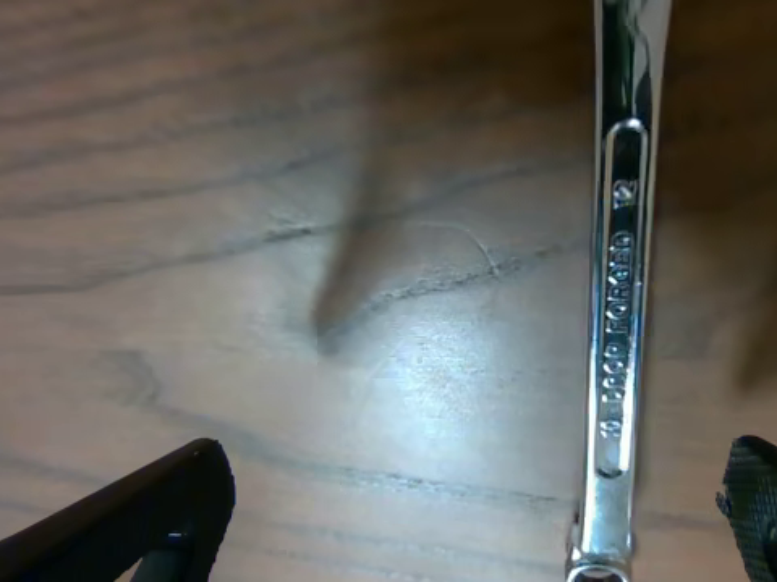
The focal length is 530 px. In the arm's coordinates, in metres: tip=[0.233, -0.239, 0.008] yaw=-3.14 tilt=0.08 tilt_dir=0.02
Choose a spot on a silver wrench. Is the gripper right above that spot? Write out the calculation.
Silver wrench: pixel (622, 151)
Going straight down, the gripper lands at: (475, 403)
Error right in the image ~ 0.023 m
Error up in the image ~ 0.056 m
Image right, in the arm's axes = (cos(yaw), sin(yaw)) = (cos(-3.14), sin(-3.14)) = (-1.000, -0.002)
Image up, in the arm's axes = (-sin(yaw), cos(yaw)) = (0.002, -1.000)
Move = error right * image right + error up * image up = 0.023 * (-1.000, -0.002) + 0.056 * (0.002, -1.000) = (-0.023, -0.056) m
Target = tip + move = (0.233, -0.239) + (-0.023, -0.056) = (0.210, -0.295) m
Distance to move = sqrt((-0.023)**2 + (-0.056)**2) = 0.061 m
Lined up (within 0.02 m)? 0.061 >= 0.02, so no
